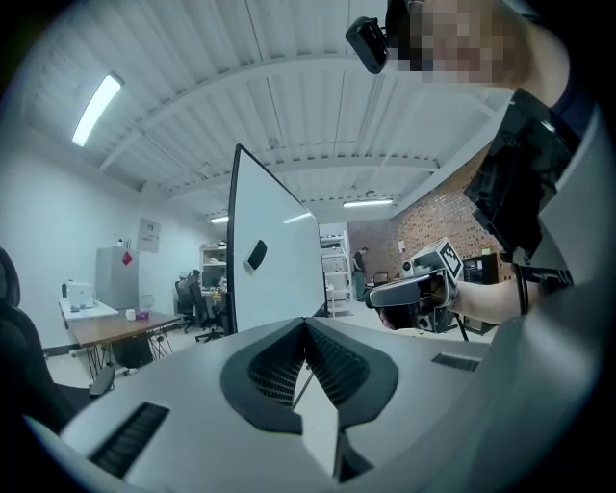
Q1. I want the one farther from the camera, the spot at pixel <205, 246> or the spot at pixel <379, 236>.
A1. the spot at pixel <379, 236>

Q2. Which of the spot at pixel <282, 140> or the spot at pixel <252, 211> is the shorter distance from the camera?
A2. the spot at pixel <252, 211>

Q3. How far into the scene is the spot at pixel <269, 243>, counting from the camera?
A3. about 25.5 inches

